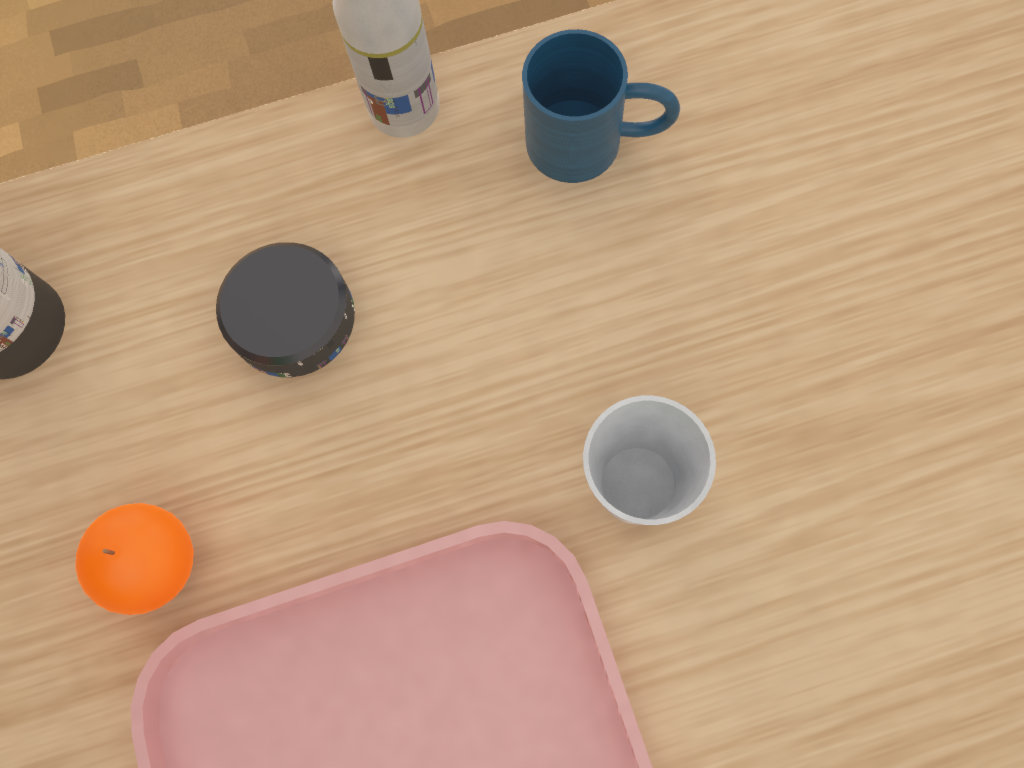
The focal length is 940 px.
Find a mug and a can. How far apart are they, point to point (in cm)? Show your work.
Mug: at (582, 89), depth ≈ 65.7 cm
Can: at (285, 309), depth ≈ 60.2 cm
Offset across the image ≈ 25.0 cm
Depth offset = 65.7 − 60.2 = 5.5 cm
Total distance = √(offset across the image² + depth offset²) = √(25.0² + 5.5²) = 25.6 cm
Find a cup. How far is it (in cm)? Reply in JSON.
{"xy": [649, 460], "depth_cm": 59.5}
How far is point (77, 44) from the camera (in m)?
1.56
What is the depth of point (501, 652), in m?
0.57
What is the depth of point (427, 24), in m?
1.54
